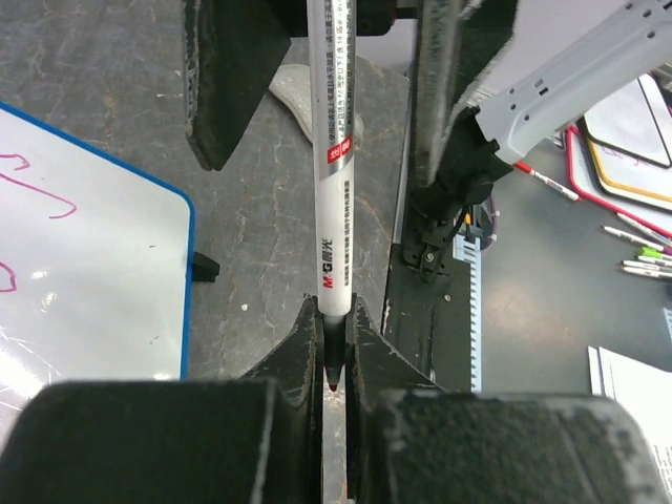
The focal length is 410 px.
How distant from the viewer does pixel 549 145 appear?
0.744 m

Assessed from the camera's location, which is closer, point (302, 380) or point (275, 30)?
point (302, 380)

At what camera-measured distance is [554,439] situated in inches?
1.25

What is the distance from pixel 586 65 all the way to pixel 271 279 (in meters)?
0.363

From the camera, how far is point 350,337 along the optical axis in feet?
0.398

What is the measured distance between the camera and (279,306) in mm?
435

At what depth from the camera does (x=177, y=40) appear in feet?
1.810

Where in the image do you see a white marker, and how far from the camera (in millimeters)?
[330, 190], 103 millimeters

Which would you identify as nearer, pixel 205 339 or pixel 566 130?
pixel 205 339

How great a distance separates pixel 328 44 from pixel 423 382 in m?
0.075

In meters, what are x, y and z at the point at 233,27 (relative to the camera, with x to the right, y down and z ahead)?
(-0.030, -0.063, 0.113)

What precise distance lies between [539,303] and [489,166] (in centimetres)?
23.8

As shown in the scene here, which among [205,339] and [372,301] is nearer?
[205,339]

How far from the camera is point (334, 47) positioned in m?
0.089

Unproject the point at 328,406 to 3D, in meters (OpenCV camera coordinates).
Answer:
(-0.014, 0.152, 0.406)

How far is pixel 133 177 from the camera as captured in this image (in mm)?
373

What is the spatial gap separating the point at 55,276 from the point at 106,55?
1.134ft

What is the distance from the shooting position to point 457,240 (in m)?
0.560
